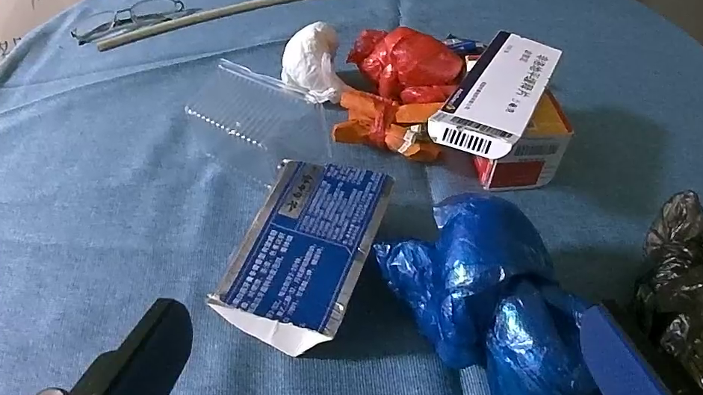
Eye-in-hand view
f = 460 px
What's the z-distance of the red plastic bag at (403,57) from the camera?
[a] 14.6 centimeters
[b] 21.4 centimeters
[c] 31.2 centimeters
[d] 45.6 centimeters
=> [c]
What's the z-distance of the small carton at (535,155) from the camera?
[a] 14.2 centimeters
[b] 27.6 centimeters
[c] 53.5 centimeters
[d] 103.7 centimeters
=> [b]
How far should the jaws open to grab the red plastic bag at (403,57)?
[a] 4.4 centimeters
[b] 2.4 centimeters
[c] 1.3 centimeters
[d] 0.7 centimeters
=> [a]
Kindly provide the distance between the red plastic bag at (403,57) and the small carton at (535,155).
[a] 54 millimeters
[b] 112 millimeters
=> [b]
